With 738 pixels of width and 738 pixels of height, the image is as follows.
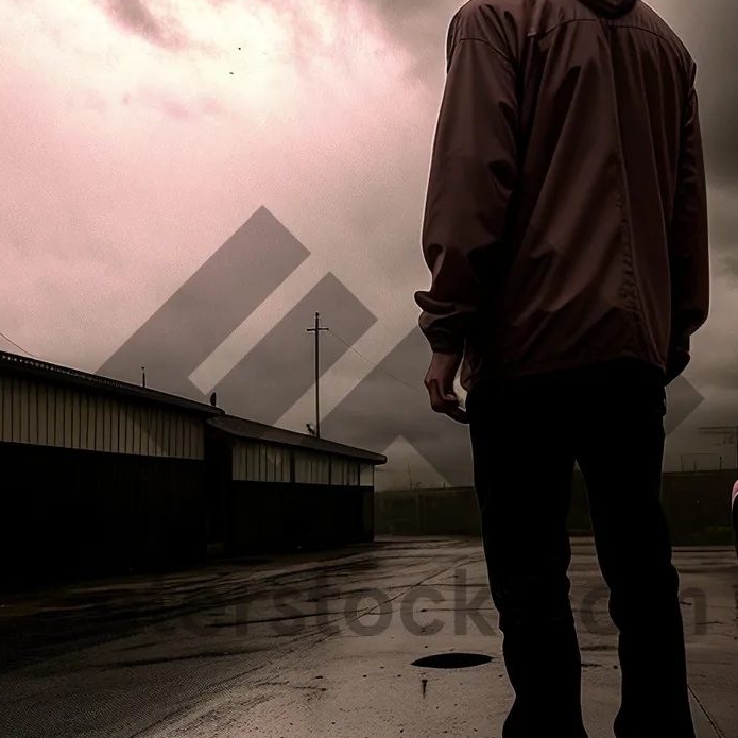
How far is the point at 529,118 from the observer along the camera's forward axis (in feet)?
6.00

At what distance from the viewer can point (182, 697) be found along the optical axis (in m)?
3.30

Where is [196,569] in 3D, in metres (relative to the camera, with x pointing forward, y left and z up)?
(13.58, 2.74, -3.21)

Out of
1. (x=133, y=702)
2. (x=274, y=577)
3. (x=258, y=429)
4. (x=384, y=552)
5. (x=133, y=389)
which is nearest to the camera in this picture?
(x=133, y=702)

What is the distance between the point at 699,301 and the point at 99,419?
13.9 m

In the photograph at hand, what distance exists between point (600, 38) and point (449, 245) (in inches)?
23.5

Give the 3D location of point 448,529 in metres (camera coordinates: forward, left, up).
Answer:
(48.66, -4.59, -9.25)

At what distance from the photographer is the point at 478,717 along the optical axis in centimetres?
275

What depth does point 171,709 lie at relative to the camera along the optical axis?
3.09m

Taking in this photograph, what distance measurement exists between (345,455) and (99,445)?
1527 centimetres

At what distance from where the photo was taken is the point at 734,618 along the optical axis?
506 cm

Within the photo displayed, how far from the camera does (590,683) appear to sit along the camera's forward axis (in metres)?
3.24

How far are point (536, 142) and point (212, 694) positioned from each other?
248cm

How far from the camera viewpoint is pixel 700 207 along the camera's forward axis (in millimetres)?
2066

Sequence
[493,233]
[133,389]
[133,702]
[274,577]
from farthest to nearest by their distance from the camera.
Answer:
[133,389] → [274,577] → [133,702] → [493,233]

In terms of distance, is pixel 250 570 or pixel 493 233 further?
pixel 250 570

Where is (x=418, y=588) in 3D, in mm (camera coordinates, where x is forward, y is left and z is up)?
(7910, -469, -2064)

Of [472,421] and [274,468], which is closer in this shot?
[472,421]

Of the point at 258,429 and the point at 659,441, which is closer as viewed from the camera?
the point at 659,441

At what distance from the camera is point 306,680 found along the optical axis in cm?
349

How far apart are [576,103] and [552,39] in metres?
0.15

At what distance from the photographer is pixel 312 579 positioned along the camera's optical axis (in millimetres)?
10014

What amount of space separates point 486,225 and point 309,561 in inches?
554
